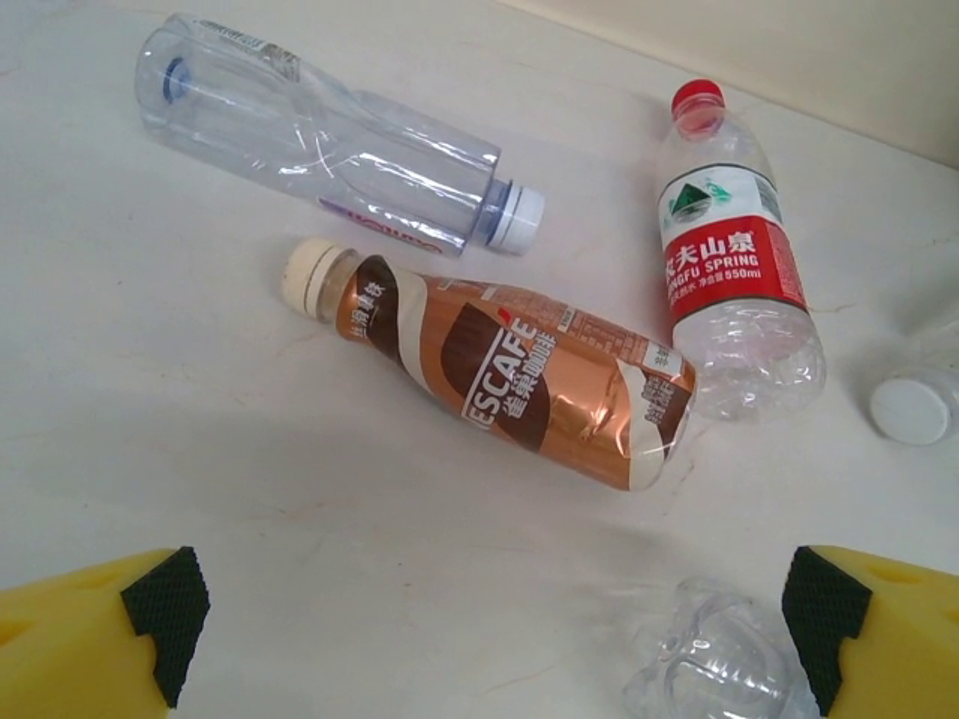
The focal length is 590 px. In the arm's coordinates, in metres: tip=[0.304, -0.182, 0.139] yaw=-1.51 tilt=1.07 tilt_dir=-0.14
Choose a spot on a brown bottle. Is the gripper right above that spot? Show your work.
Brown bottle: at (541, 373)
Going straight down, the gripper lands at: (362, 665)
Offset right in the picture ≈ 0.045 m
Offset up in the picture ≈ 0.088 m
Picture right, in the arm's axes = (cos(yaw), sin(yaw)) = (cos(-1.51), sin(-1.51)) = (0.061, -0.998)
Picture up, in the arm's axes = (-sin(yaw), cos(yaw)) = (0.998, 0.061)
Move = offset right * picture right + offset up * picture up = 0.045 * (0.061, -0.998) + 0.088 * (0.998, 0.061) = (0.091, -0.040) m
New position = tip + move = (0.304, -0.182) + (0.091, -0.040) = (0.395, -0.222) m
Length of the move = sqrt(0.091^2 + (-0.040)^2) = 0.099 m
Lined up (within 0.02 m)? 0.099 >= 0.02, so no
